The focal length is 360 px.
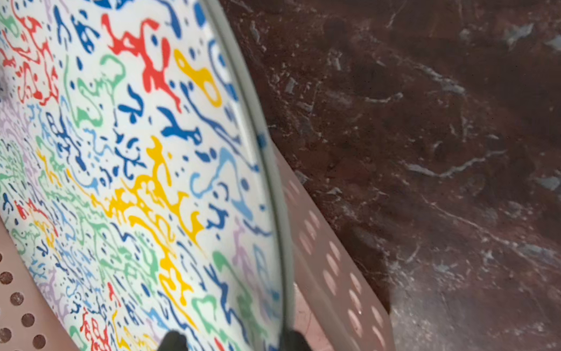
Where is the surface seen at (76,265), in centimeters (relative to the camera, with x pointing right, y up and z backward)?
(-11.0, -4.4, -18.5)

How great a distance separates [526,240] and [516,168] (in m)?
0.028

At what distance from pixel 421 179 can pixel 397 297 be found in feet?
0.176

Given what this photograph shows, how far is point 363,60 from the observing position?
0.558 feet

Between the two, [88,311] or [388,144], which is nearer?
[388,144]

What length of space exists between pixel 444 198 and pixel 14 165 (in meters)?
0.225

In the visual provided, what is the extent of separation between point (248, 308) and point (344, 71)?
0.114 m

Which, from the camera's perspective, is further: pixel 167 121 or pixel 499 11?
pixel 499 11

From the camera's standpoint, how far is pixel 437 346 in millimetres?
185

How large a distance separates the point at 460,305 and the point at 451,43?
0.351ft

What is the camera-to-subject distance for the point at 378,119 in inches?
6.82

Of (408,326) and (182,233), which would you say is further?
(408,326)

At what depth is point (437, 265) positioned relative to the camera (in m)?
0.179

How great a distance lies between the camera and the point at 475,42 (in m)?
0.159

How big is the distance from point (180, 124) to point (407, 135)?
0.115 m

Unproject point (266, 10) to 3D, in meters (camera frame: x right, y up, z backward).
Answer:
(-0.008, 0.077, -0.176)

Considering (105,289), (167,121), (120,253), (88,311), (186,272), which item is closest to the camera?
(167,121)

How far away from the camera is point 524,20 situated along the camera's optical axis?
15.4 centimetres

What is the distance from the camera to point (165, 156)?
0.102 m

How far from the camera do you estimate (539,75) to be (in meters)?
0.156

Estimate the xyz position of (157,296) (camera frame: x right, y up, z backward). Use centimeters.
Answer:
(-4.8, -4.3, -13.8)

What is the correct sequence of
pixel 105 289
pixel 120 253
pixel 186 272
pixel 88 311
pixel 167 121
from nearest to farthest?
pixel 167 121, pixel 186 272, pixel 120 253, pixel 105 289, pixel 88 311

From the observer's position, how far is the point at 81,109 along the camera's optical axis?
0.404 feet
